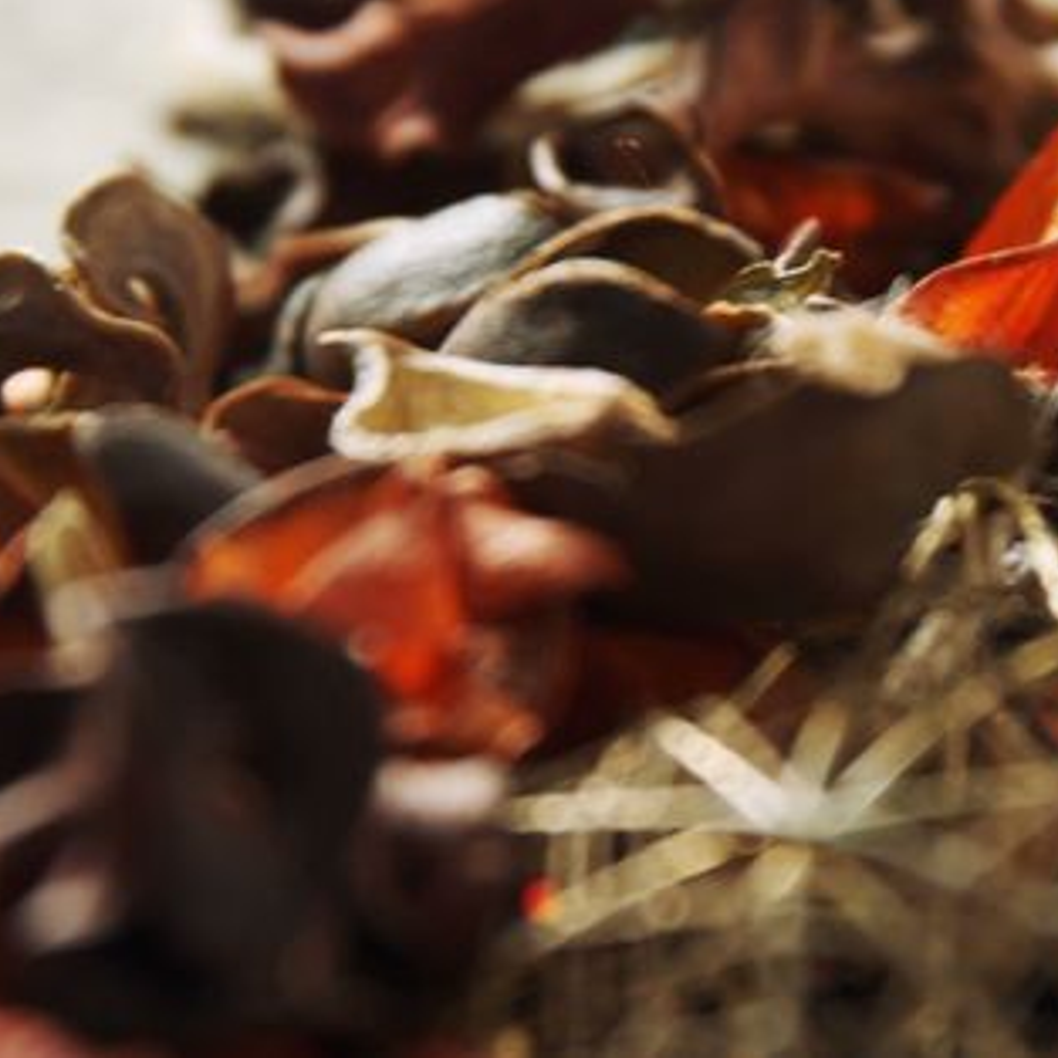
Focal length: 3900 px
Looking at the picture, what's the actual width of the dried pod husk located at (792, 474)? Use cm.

Approx. 2.0 cm

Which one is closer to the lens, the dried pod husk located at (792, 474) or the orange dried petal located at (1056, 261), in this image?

The dried pod husk

